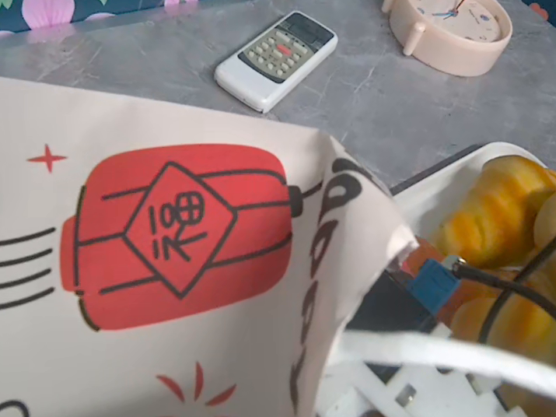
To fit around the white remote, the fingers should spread 5.5 centimetres.
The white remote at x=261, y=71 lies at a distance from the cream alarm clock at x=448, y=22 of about 22.3 centimetres.
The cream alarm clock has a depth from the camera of 53.4 centimetres.
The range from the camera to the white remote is 43.1 centimetres.
